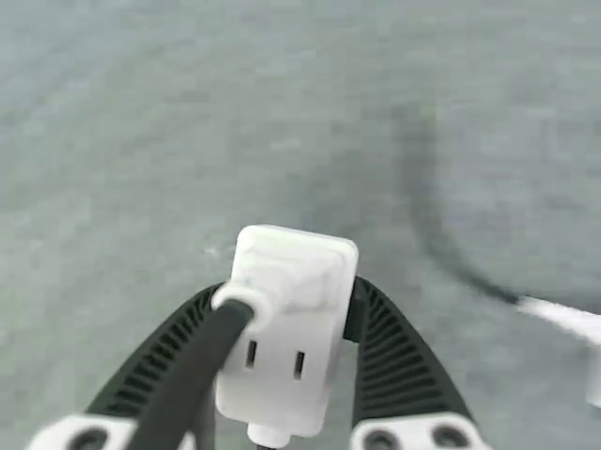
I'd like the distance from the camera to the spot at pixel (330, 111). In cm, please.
22.8 cm.
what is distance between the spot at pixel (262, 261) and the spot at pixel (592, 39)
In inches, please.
9.4 in.
